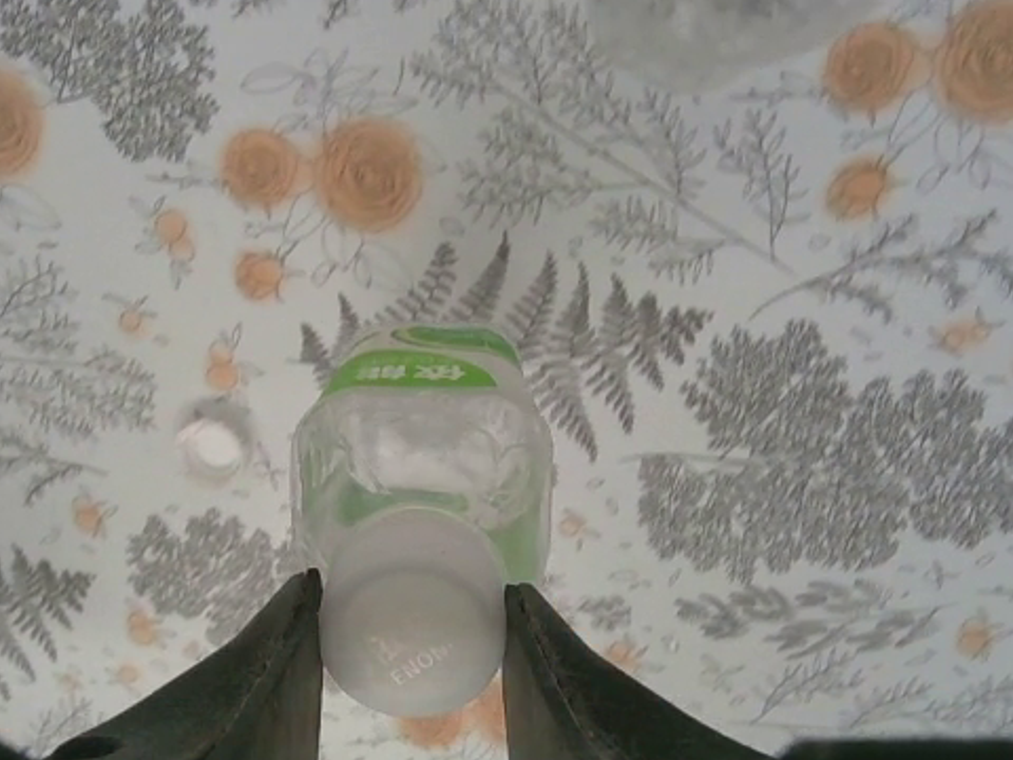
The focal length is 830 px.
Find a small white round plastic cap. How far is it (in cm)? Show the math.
Location: (414, 613)
Opposite edges: (413, 507), (413, 716)
Apparent size = 716 - 507 = 209 px
True size ~ 3.6 cm
Distance from the camera = focal length * true size / apparent size = 830 * 3.6 / 209 = 14.3 cm
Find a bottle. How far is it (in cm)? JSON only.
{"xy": [425, 444], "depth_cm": 16.6}
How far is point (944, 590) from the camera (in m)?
0.34
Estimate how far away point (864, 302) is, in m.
0.30
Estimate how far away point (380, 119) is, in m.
0.30
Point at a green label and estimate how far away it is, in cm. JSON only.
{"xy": [406, 370], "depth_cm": 17.6}
